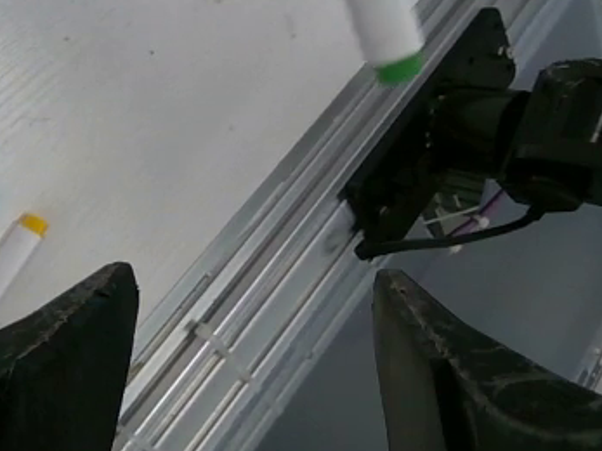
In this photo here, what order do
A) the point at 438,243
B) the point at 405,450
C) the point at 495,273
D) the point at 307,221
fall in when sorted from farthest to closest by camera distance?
the point at 495,273
the point at 438,243
the point at 307,221
the point at 405,450

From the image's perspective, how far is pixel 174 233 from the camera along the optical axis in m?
0.354

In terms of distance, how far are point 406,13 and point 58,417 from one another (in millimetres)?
105

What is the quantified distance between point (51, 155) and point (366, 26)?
0.195 m

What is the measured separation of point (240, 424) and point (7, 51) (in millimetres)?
260

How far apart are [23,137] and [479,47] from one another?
13.85 inches

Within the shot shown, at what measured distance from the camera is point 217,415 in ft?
1.345

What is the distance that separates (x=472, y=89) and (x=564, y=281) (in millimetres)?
350

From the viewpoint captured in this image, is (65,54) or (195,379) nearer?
(65,54)

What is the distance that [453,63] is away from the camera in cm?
49.0

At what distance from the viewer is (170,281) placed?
360 mm

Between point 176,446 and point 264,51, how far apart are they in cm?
22.9

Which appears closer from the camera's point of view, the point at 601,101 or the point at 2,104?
the point at 2,104

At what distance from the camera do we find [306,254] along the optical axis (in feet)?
1.433

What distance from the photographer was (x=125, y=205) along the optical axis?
32.9cm

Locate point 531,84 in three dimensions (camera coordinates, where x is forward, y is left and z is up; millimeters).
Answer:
(592, -199, 123)

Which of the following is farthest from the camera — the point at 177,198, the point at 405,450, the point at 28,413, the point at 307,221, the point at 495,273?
the point at 495,273

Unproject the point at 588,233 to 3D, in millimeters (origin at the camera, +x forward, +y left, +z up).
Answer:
(756, -315, -8)

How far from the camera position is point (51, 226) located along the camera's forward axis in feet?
0.993

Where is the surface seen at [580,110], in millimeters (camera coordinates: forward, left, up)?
(389, -158, 66)

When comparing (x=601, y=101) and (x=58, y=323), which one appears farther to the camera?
(x=601, y=101)

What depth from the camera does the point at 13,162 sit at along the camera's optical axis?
0.284 meters

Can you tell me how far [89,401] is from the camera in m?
0.114
